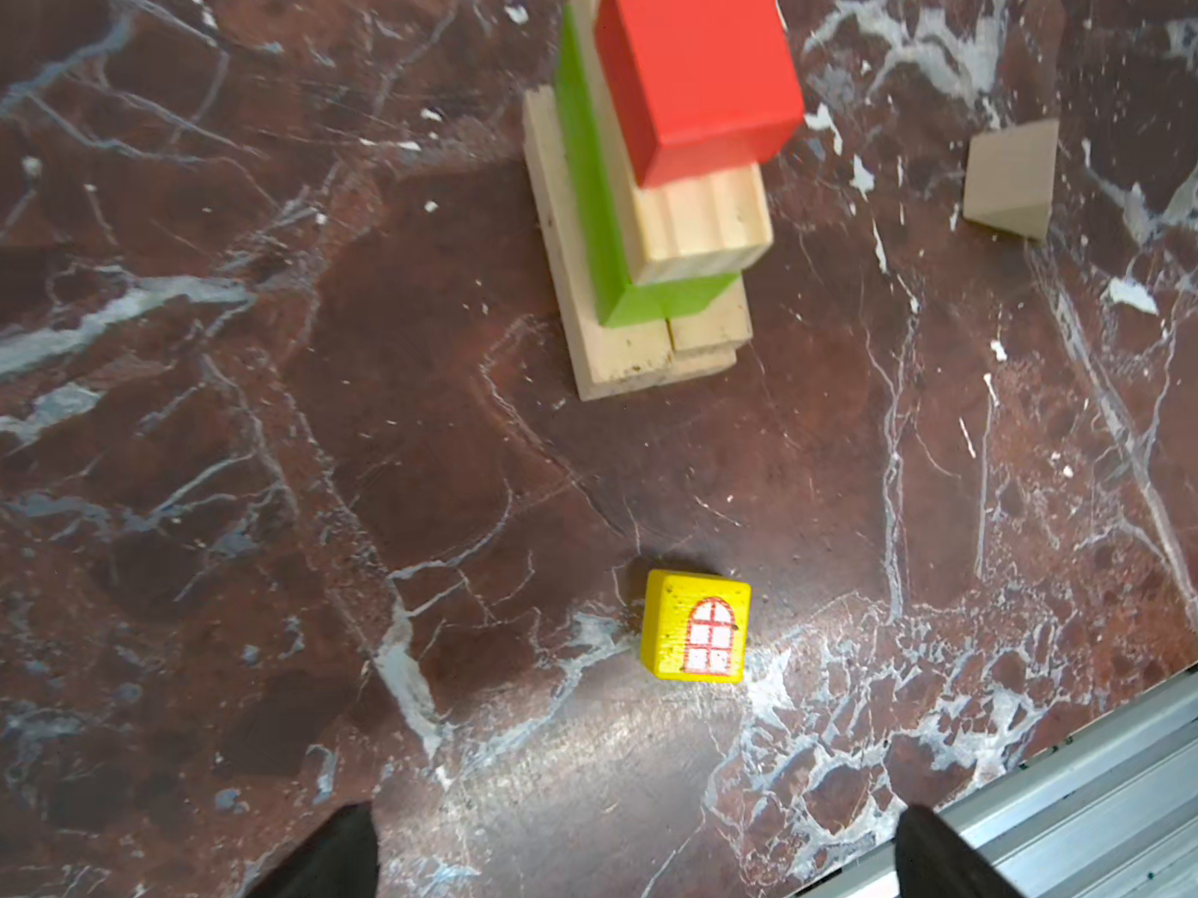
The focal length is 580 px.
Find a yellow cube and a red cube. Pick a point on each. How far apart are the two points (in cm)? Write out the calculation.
Yellow cube: at (693, 606), depth ≈ 17.5 cm
Red cube: at (699, 66), depth ≈ 10.2 cm
Gap in the image plane ≈ 10.0 cm
Depth gap = 17.5 - 10.2 = 7.3 cm
Distance = √(gap in the image plane² + depth gap²) = √(10.0² + 7.3²) = 12.4 cm
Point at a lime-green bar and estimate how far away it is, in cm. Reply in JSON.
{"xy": [630, 306], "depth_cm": 14.3}
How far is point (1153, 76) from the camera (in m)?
0.247
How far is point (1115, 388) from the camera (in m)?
0.241
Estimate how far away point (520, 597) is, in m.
0.182
